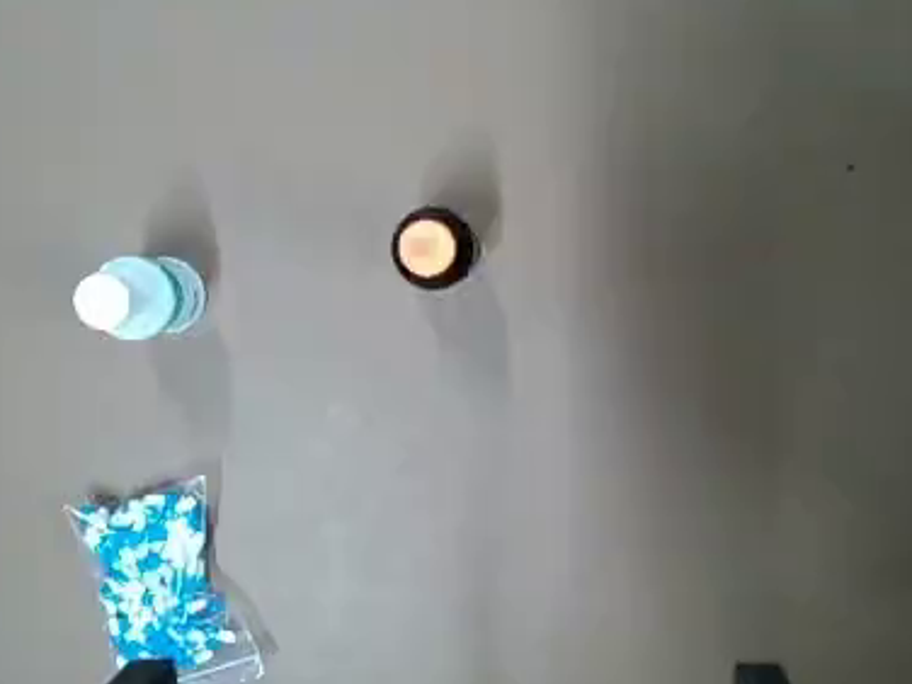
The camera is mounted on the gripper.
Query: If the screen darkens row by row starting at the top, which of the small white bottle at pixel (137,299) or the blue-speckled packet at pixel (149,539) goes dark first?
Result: the small white bottle
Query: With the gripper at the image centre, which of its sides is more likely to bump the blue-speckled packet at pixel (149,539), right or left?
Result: left
